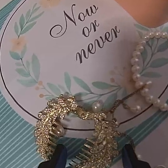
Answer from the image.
[request] Is it the surface at (x=149, y=62) or the pink rectangular tray at (x=150, y=4) that's closer to the camera?
[reply] pink rectangular tray at (x=150, y=4)
[request] Distance of the surface at (x=108, y=154) from the lens? Answer in centimeters. Just the number.
[reply] 11.4
[request] How much farther from the camera is the surface at (x=9, y=54) than the surface at (x=141, y=150)? Answer in centimeters. Just the number.
[reply] 3.7
